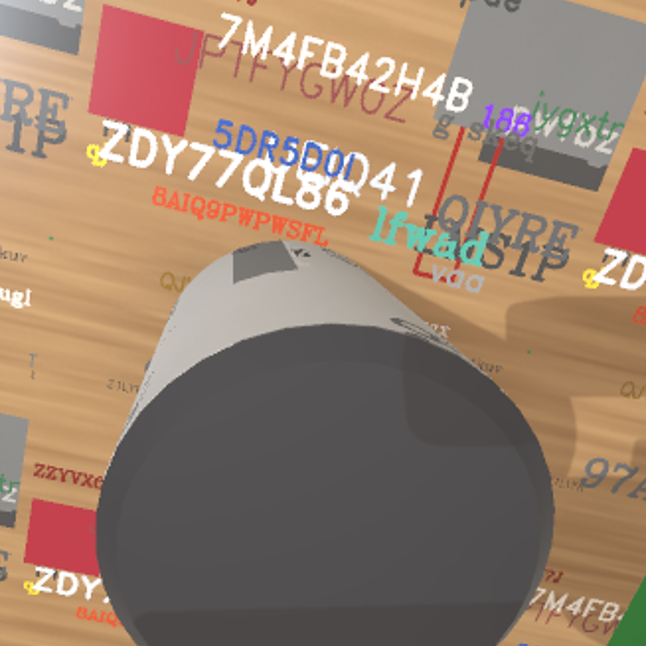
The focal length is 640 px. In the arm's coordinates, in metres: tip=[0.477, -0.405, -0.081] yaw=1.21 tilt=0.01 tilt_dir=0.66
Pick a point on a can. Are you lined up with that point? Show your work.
Can: at (317, 496)
Going straight down, the gripper lands at: (278, 563)
Error right in the picture ~ 0.006 m
Error up in the picture ~ 0.012 m
Picture right, in the arm's axes = (cos(yaw), sin(yaw)) = (cos(1.21), sin(1.21)) = (0.353, 0.936)
Picture up, in the arm's axes = (-sin(yaw), cos(yaw)) = (-0.936, 0.353)
Move = error right * picture right + error up * picture up = 0.006 * (0.353, 0.936) + 0.012 * (-0.936, 0.353) = (-0.009, 0.010) m
New position = tip + move = (0.477, -0.405) + (-0.009, 0.010) = (0.468, -0.395) m
Distance to move = sqrt((-0.009)**2 + 0.010**2) = 0.013 m
Lined up (within 0.02 m)? 0.013 < 0.02, so yes
